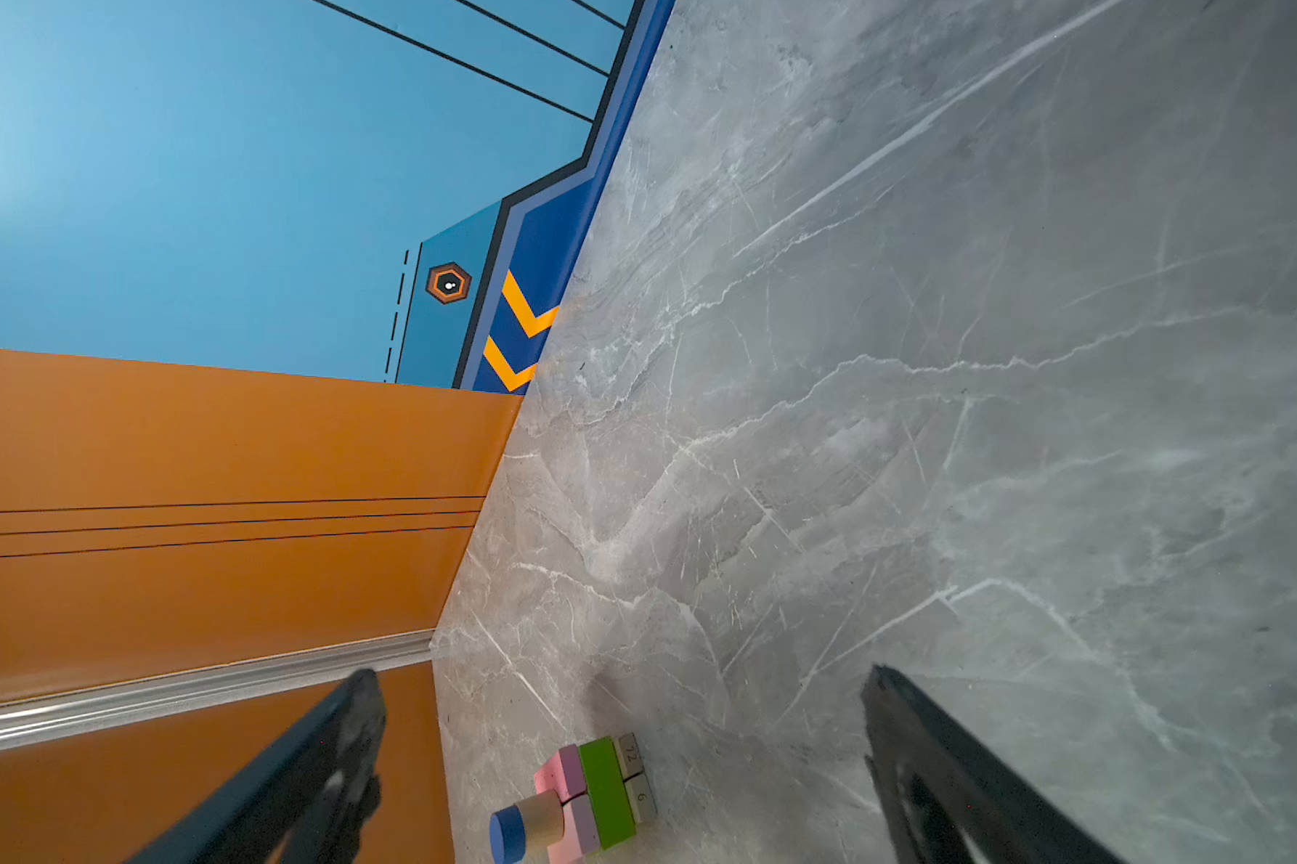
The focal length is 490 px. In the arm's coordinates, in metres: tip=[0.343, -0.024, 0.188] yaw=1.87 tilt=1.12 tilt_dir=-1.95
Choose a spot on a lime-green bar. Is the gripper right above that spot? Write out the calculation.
Lime-green bar: at (605, 792)
Where the gripper would land: (1003, 588)
Error right in the image: about -0.248 m
Error up in the image: about -0.170 m
Image right, in the arm's axes = (cos(yaw), sin(yaw)) = (cos(1.87), sin(1.87)) = (-0.295, 0.956)
Image up, in the arm's axes = (-sin(yaw), cos(yaw)) = (-0.956, -0.295)
Move = error right * image right + error up * image up = -0.248 * (-0.295, 0.956) + (-0.170) * (-0.956, -0.295) = (0.236, -0.187) m
Target = tip + move = (0.343, -0.024) + (0.236, -0.187) = (0.579, -0.211) m
Distance to move = sqrt(0.236^2 + (-0.187)^2) = 0.301 m
Lined up (within 0.02 m)? 0.301 >= 0.02, so no
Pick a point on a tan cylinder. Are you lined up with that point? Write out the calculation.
Tan cylinder: at (543, 819)
Where the gripper would land: (1003, 588)
Error right in the image: about -0.260 m
Error up in the image: about -0.179 m
Image right, in the arm's axes = (cos(yaw), sin(yaw)) = (cos(1.87), sin(1.87)) = (-0.295, 0.956)
Image up, in the arm's axes = (-sin(yaw), cos(yaw)) = (-0.956, -0.295)
Move = error right * image right + error up * image up = -0.260 * (-0.295, 0.956) + (-0.179) * (-0.956, -0.295) = (0.248, -0.196) m
Target = tip + move = (0.343, -0.024) + (0.248, -0.196) = (0.591, -0.220) m
Distance to move = sqrt(0.248^2 + (-0.196)^2) = 0.316 m
Lined up (within 0.02 m)? 0.316 >= 0.02, so no
